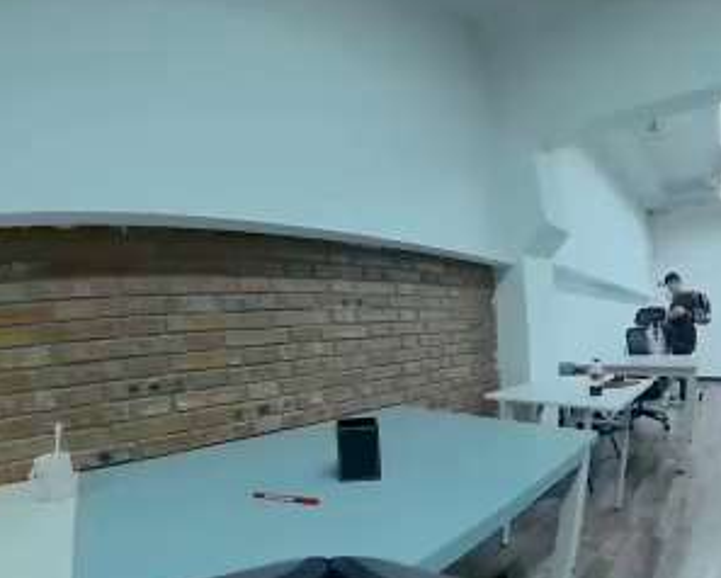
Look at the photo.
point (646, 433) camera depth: 109.8in.
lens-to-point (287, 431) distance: 43.1in.
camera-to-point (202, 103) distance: 38.2in.
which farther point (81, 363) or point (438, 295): Point (438, 295).
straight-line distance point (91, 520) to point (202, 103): 42.5in.
